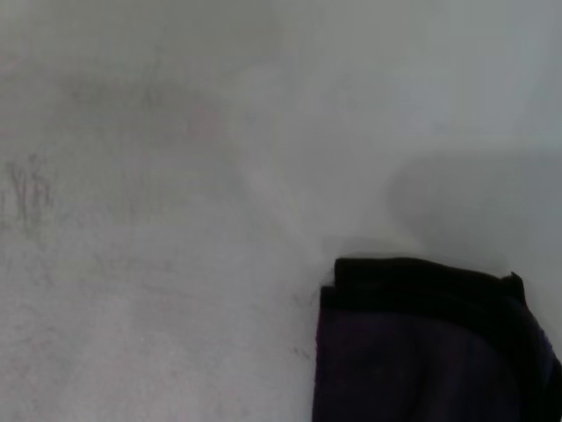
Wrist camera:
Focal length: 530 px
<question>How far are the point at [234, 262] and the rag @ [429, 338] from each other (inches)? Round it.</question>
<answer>roughly 4 in</answer>
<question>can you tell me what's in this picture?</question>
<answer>a dark, purplish-black piece of fabric sits at the bottom right against a pale grey surface with some marks and a soft shadow.</answer>
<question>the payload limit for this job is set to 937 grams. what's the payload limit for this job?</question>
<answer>the payload limit is 937 grams.</answer>
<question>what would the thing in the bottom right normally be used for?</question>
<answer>probably wiping or covering things</answer>
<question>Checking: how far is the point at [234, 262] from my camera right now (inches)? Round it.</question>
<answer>roughly 9 in</answer>
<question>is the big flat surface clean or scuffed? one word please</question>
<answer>scuffed</answer>
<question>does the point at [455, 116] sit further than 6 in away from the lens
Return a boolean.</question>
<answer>true</answer>
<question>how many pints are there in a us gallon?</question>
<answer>there are 8 pints in a us gallon.</answer>
